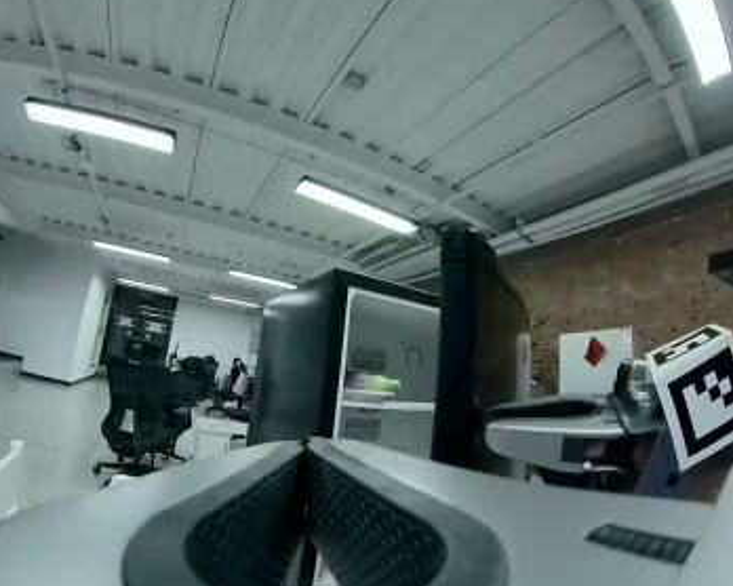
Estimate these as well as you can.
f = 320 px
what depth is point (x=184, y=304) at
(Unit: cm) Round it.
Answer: About 399 cm
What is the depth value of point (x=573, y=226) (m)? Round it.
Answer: About 2.63 m
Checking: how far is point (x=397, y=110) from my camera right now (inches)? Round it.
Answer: About 81 in
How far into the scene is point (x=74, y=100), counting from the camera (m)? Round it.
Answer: About 1.56 m
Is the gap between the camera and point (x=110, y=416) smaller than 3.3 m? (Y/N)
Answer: Y
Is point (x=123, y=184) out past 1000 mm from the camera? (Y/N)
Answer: Y
